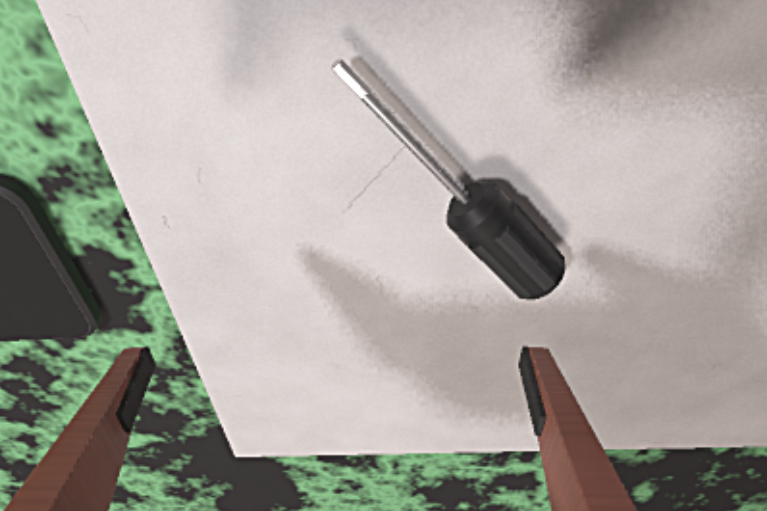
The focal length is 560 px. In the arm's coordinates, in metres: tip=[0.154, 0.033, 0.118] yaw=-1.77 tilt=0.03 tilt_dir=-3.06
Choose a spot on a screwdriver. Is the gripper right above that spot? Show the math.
Screwdriver: at (478, 213)
Going straight down, the gripper lands at: (344, 173)
Offset right in the picture ≈ 0.036 m
Offset up in the picture ≈ -0.003 m
Picture right, in the arm's axes = (cos(yaw), sin(yaw)) = (cos(-1.77), sin(-1.77)) = (-0.198, -0.980)
Picture up, in the arm's axes = (-sin(yaw), cos(yaw)) = (0.980, -0.198)
Move = offset right · picture right + offset up · picture up = 0.036 · (-0.198, -0.980) + (-0.003) · (0.980, -0.198) = (-0.010, -0.035) m
New position = tip + move = (0.154, 0.033) + (-0.010, -0.035) = (0.144, -0.002) m
Distance to move = √((-0.010)² + (-0.035)²) = 0.036 m
Lined up (within 0.02 m)? 0.036 ≥ 0.02, so no
